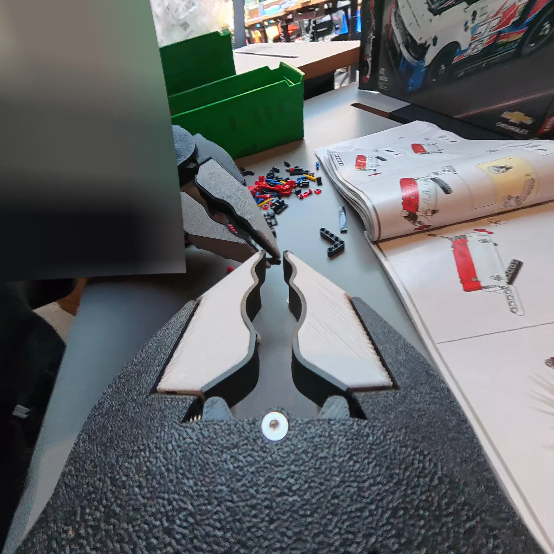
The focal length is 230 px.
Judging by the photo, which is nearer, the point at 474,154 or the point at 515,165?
the point at 515,165

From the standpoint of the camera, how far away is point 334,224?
292 mm

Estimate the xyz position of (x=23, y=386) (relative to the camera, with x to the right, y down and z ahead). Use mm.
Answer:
(-234, 101, 215)

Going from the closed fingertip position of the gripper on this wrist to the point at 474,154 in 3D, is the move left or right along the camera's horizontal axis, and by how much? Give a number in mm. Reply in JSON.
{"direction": "right", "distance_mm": 227}

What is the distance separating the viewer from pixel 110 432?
0.176 ft

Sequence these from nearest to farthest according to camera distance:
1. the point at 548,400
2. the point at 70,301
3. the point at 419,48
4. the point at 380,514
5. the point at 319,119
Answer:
the point at 380,514 → the point at 548,400 → the point at 419,48 → the point at 319,119 → the point at 70,301

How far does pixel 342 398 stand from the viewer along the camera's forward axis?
60 mm

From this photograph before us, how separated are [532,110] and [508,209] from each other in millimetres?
190

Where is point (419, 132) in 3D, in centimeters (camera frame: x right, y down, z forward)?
(23.5, -23.9, 38.4)

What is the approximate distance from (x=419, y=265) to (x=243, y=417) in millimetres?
200

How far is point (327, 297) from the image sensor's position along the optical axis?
9.7 centimetres

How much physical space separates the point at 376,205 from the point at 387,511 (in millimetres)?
236

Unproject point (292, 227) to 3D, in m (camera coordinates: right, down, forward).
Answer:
(0.021, -0.065, 0.307)

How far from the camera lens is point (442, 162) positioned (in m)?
0.270

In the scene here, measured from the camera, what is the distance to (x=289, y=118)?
0.443 meters

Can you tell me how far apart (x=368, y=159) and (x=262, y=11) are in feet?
15.627

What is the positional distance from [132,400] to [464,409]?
0.614ft

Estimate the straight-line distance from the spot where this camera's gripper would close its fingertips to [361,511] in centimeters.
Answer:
12.6

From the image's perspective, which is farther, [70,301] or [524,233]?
[70,301]

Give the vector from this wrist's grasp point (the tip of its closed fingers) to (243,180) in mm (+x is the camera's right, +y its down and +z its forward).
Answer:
(-27, -64, 35)

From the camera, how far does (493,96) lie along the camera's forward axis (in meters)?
0.334

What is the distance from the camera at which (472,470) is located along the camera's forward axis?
0.048 meters

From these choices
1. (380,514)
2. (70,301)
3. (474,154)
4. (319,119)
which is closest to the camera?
(380,514)

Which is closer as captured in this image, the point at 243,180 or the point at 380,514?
the point at 380,514

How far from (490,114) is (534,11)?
0.337ft

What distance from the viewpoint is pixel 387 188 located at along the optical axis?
24.5 centimetres

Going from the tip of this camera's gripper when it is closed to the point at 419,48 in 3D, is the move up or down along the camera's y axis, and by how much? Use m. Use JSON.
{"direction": "up", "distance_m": 0.399}
